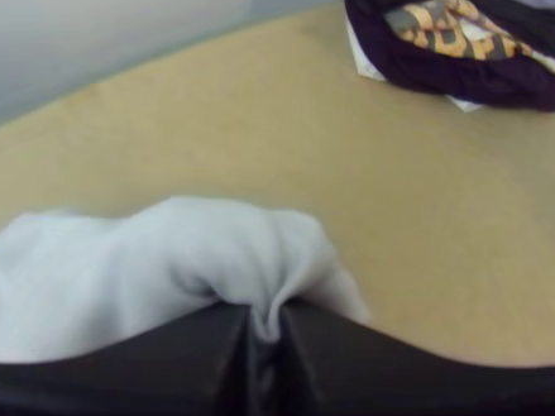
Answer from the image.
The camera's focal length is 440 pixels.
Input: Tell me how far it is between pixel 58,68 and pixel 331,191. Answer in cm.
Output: approximately 41.7 cm
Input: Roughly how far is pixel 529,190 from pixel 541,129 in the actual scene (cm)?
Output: approximately 12.3 cm
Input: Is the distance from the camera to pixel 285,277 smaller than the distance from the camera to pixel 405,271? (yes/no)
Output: yes
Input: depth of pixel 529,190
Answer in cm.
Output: approximately 44.1 cm
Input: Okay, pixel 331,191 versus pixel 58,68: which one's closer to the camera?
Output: pixel 331,191
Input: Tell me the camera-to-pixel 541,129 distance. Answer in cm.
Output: approximately 50.2 cm
